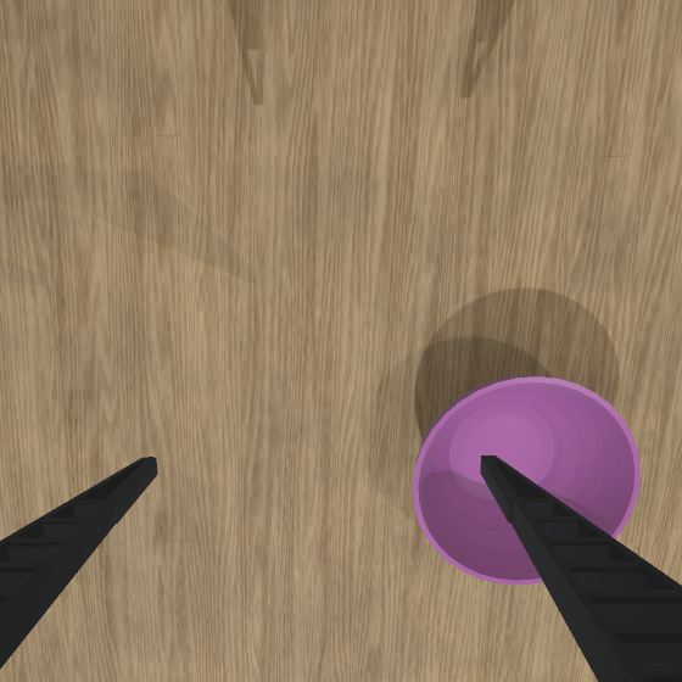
Input: The bowl @ <537, 445> is less than 200 mm from camera, true?
A) No
B) Yes
Output: A
Input: Compared with pixel <469, 512>, is pixel <238, 49> closer to the camera?
A) No
B) Yes
Output: B
Input: How much is the distance from pixel <473, 253> to the bowl @ <537, 445>?
A) 193 mm
B) 79 mm
C) 124 mm
D) 301 mm
Output: C
Input: Please compare pixel <50, 413> and pixel <122, 78> and say which is nearer to the camera.
A) pixel <50, 413>
B) pixel <122, 78>
Output: B
Input: What's the distance from my viewpoint to pixel <473, 253>?
A) 280 mm
B) 424 mm
Output: A
